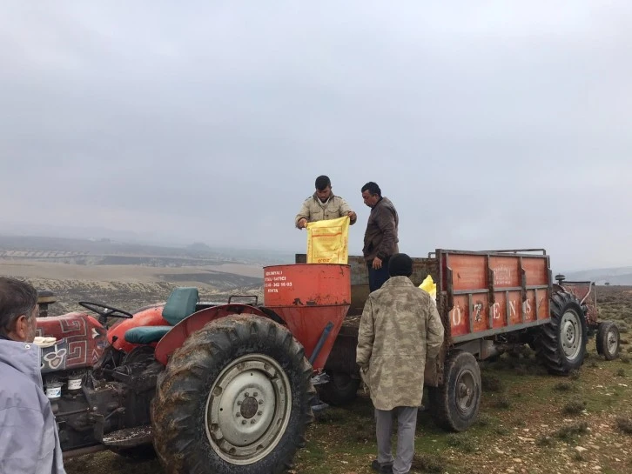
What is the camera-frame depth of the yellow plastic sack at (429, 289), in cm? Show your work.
Edges: (418, 286), (435, 302)
Physical size across the view ≈ 26.0 cm
Size in the image = √((435 - 418)² + (302 - 286)²) = 23 px
Focal length ≈ 480 px
Distance from the camera = focal length · physical size / size in the image = 480 · 26.0 / 23 = 542.6 cm
